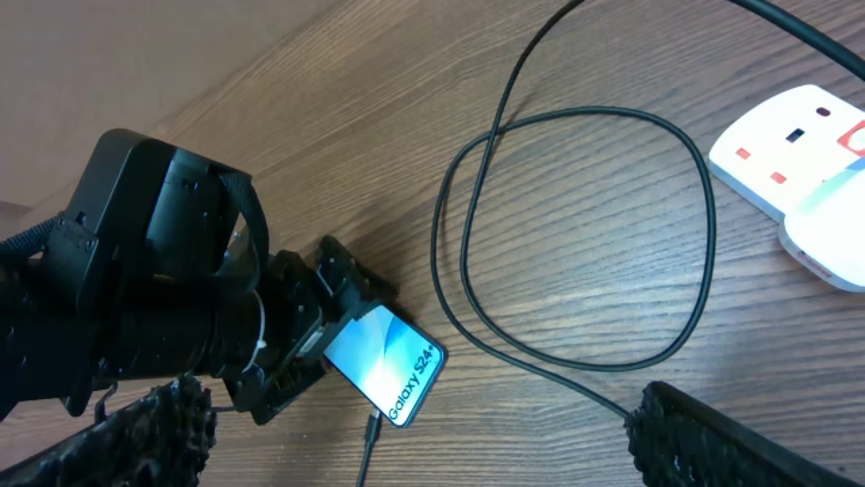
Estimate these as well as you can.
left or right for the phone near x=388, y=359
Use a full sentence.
To reach the phone near x=388, y=359, the hand has to go left.
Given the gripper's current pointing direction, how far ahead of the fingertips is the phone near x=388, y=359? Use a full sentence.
In the gripper's forward direction, the gap from the tips to the phone near x=388, y=359 measures 21.6 centimeters.
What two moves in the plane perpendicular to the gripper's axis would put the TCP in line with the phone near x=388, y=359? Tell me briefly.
Move the gripper 3.4 centimeters left and 16.7 centimeters down.
